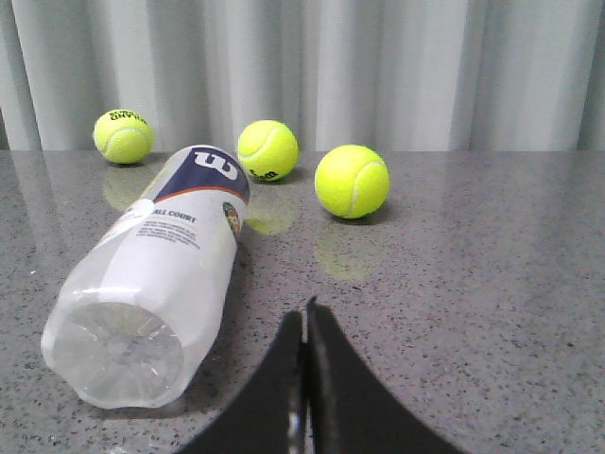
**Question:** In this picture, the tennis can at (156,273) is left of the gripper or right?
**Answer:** left

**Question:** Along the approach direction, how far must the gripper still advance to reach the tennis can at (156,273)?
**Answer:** 83 mm

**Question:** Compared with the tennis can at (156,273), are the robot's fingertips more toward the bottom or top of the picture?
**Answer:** bottom

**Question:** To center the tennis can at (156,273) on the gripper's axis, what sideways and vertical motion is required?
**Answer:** left by 66 mm, then down by 24 mm

